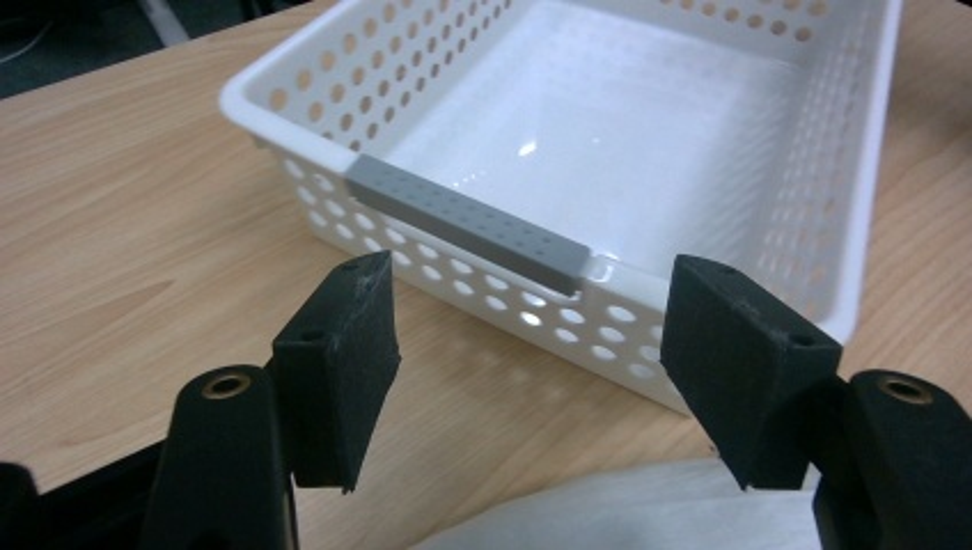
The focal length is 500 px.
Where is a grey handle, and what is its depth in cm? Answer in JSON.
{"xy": [500, 237], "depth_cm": 14.5}
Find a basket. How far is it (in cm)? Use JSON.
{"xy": [542, 143], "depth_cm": 28.2}
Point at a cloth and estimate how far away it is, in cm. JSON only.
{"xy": [677, 505], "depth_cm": 17.1}
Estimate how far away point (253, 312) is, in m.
0.219
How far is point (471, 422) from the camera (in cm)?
19.2
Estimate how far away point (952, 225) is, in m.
0.250
